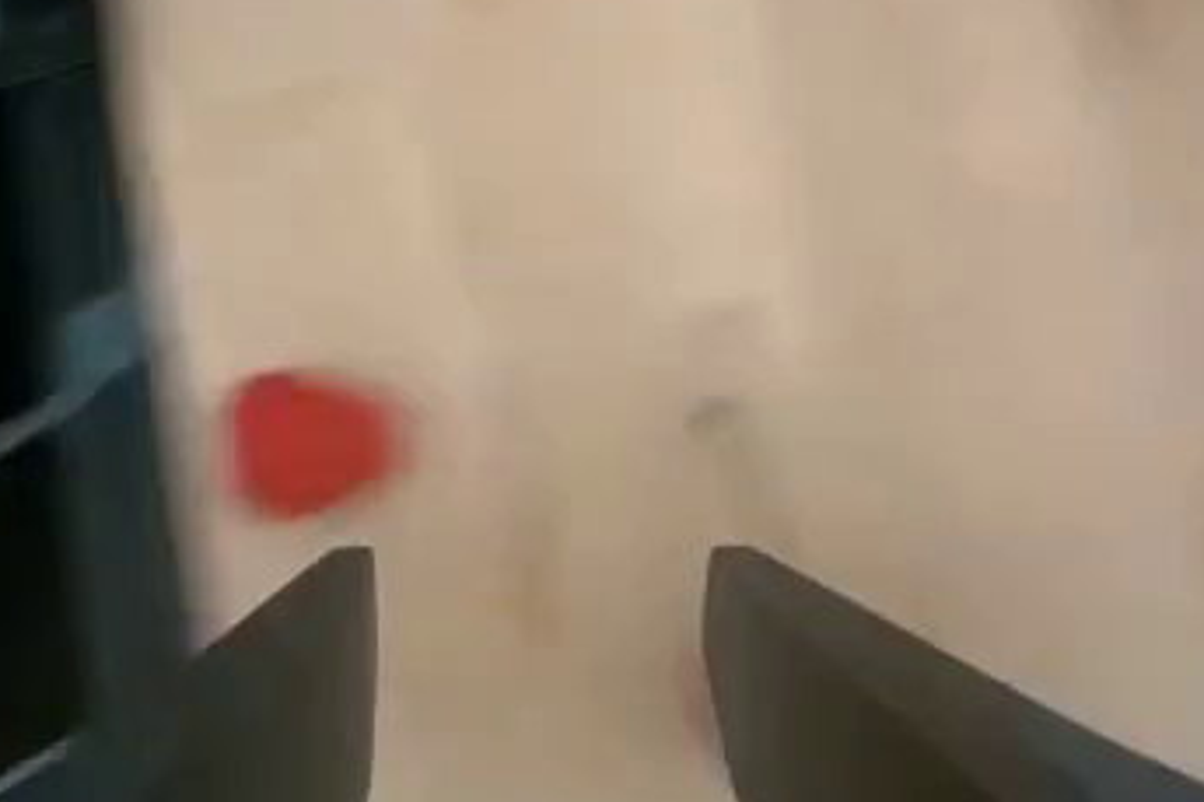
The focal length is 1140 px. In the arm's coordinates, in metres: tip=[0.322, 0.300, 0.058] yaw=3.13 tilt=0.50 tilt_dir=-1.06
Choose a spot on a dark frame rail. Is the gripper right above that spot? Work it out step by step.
Dark frame rail: at (89, 278)
Going straight down, the gripper lands at: (633, 540)
Error right in the picture ≈ -0.089 m
Error up in the picture ≈ 0.042 m
Picture right, in the arm's axes = (cos(yaw), sin(yaw)) = (cos(3.13), sin(3.13)) = (-1.000, 0.012)
Picture up, in the arm's axes = (-sin(yaw), cos(yaw)) = (-0.012, -1.000)
Move = error right × picture right + error up × picture up = -0.089 × (-1.000, 0.012) + 0.042 × (-0.012, -1.000) = (0.088, -0.043) m
New position = tip + move = (0.322, 0.300) + (0.088, -0.043) = (0.410, 0.257) m
Distance to move = √(0.088² + (-0.043)²) = 0.098 m
Lined up (within 0.02 m)? 0.098 ≥ 0.02, so no
